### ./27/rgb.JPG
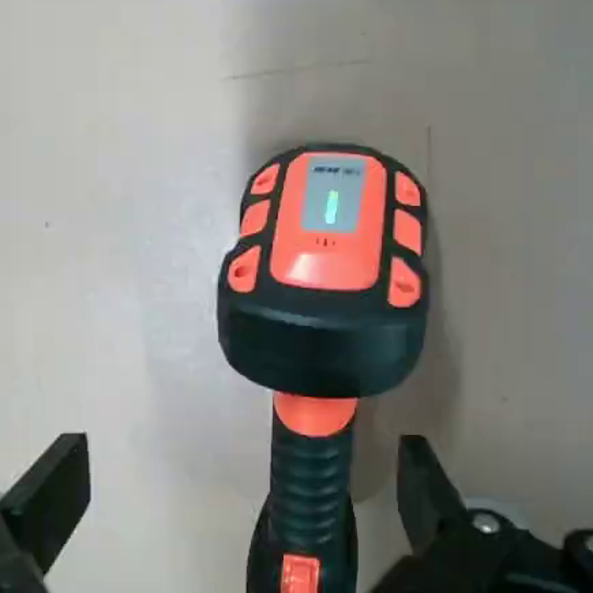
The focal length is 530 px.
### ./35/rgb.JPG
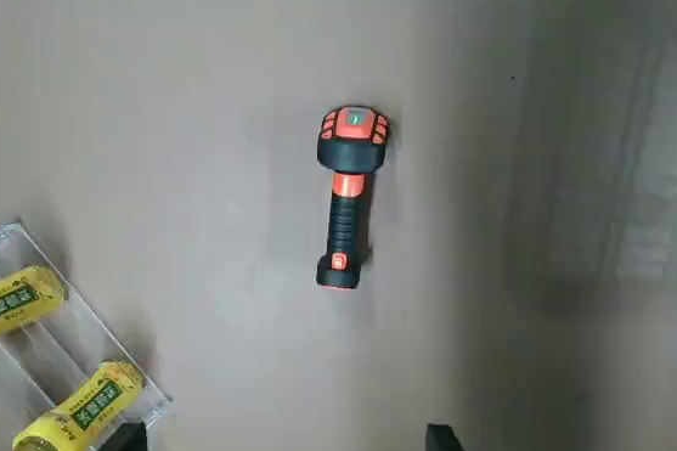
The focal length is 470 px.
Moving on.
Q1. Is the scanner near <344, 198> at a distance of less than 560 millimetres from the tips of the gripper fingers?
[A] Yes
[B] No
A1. [A]

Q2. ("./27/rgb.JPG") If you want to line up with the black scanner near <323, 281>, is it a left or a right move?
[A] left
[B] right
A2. [B]

